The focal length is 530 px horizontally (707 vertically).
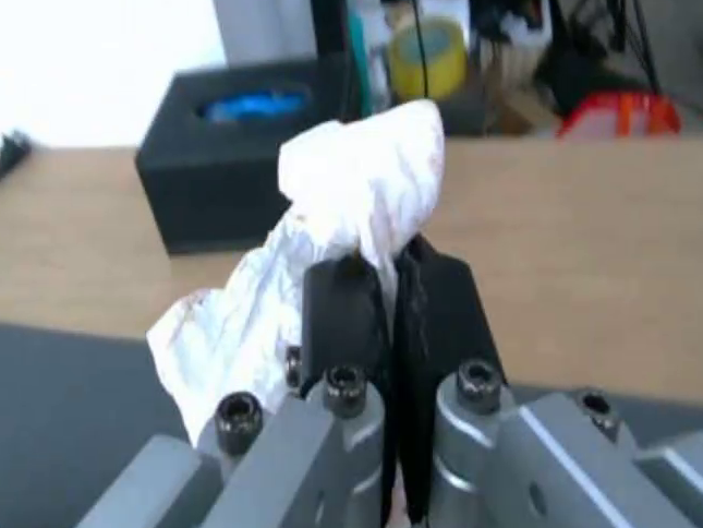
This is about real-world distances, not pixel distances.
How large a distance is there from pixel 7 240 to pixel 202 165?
302 mm

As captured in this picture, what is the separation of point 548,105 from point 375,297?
180.3 cm

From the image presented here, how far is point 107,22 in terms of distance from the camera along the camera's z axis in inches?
23.55

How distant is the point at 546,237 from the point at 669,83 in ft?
6.172

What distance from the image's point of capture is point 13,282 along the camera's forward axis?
0.559m

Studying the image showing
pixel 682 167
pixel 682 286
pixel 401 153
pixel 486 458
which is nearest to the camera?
pixel 486 458

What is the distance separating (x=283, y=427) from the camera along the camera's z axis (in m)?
0.081

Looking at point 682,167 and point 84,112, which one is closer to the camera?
point 682,167

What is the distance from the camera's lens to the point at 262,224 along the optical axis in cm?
51.3

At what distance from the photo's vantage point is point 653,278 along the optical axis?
445 mm

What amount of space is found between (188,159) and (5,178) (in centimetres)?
37.5

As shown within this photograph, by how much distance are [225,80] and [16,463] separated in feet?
1.071

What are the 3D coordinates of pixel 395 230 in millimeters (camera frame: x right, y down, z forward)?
(11, -6, 130)

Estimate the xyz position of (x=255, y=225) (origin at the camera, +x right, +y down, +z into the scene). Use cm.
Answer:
(-9.3, -2.8, 51.4)

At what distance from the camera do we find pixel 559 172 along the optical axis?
1.754 feet

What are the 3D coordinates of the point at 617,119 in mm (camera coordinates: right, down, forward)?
(682, -279, 1379)

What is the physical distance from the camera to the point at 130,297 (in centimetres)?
52.0

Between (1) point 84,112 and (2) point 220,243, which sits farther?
(1) point 84,112

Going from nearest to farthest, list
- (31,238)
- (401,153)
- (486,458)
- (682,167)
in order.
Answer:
(486,458)
(401,153)
(682,167)
(31,238)

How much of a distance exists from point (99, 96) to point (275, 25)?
245 mm

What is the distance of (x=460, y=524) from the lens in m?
0.097

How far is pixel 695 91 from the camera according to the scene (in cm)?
195.4

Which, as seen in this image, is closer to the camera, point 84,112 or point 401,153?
point 401,153
